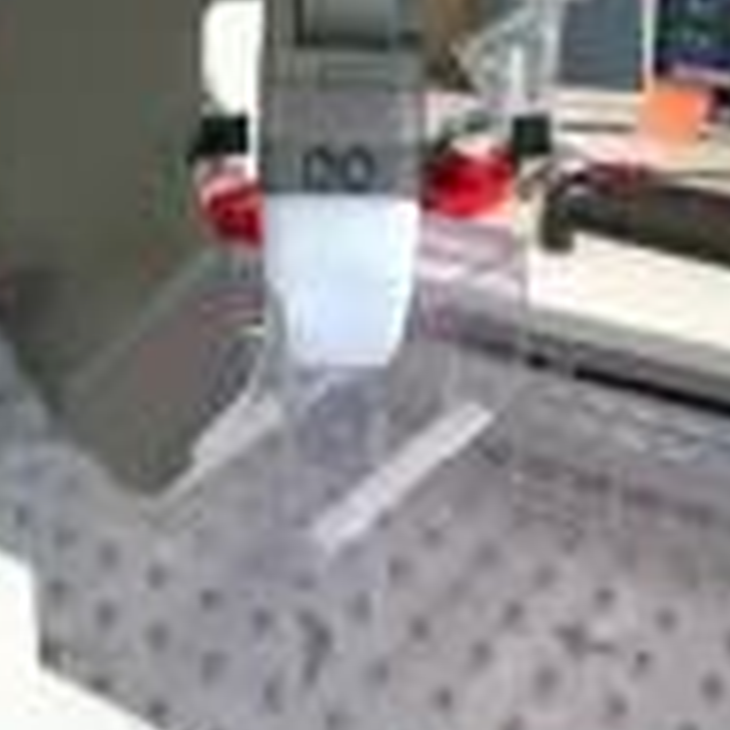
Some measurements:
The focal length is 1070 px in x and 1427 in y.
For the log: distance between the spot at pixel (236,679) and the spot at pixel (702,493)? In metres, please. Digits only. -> 0.208
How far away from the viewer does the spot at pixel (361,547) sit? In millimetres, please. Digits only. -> 420
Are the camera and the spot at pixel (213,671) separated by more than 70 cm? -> No
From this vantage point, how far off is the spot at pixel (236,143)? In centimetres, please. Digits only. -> 123.7
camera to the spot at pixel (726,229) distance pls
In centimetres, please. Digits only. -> 97.7
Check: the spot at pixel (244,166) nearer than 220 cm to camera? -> Yes
